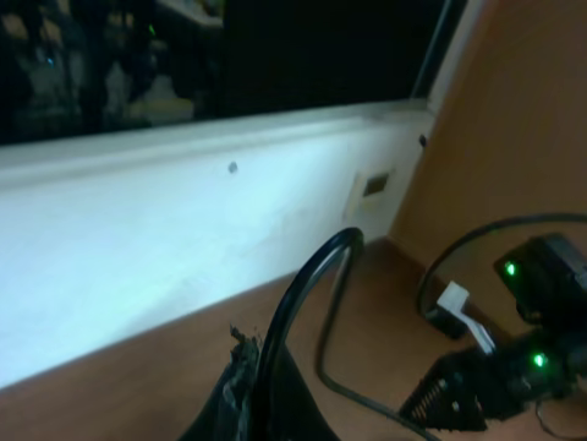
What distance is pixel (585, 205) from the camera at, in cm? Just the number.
81.0
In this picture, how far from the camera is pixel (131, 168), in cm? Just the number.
54.1
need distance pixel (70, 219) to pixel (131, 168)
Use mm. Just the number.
108
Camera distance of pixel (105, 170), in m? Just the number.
0.517
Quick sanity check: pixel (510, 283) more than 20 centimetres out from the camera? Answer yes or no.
yes
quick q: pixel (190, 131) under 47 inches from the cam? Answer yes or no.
yes
